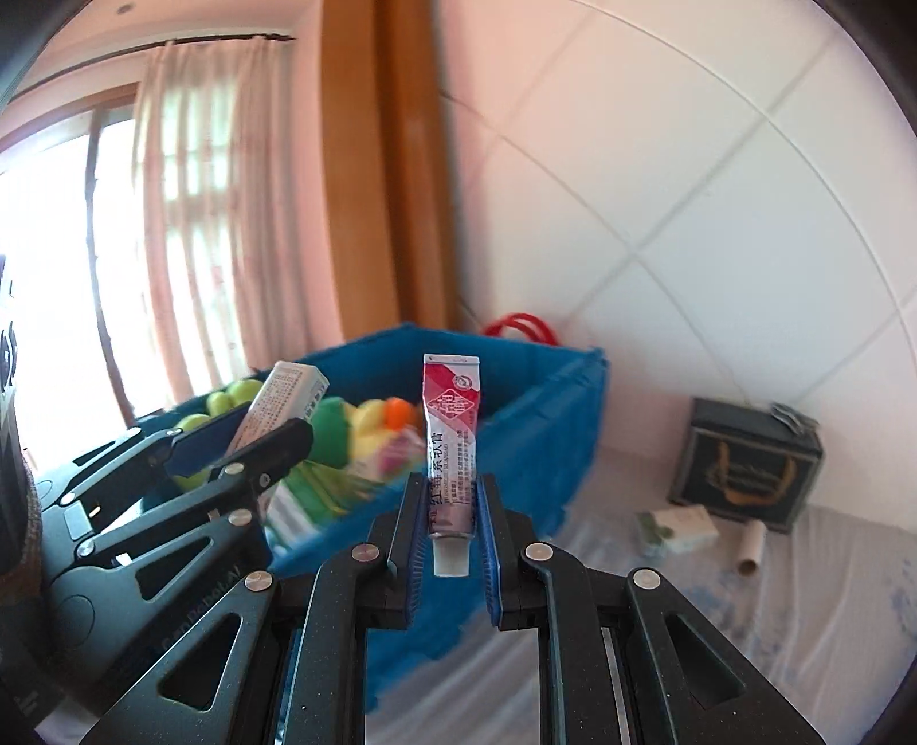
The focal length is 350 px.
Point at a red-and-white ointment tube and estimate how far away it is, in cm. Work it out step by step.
Pixel: (451, 442)
Edge pixels: (427, 465), (475, 467)
Apparent size = sqrt((475 - 427)^2 + (467 - 465)^2) = 48 px
True size: about 1.7 cm
Depth = focal length * true size / apparent size = 350 * 1.7 / 48 = 12.4 cm
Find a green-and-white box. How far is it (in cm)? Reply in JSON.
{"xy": [680, 528], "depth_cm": 43.4}
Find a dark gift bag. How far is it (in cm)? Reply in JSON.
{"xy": [748, 465], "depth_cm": 40.6}
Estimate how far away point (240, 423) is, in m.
0.14
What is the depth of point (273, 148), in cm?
111.4
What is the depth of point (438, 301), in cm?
78.3
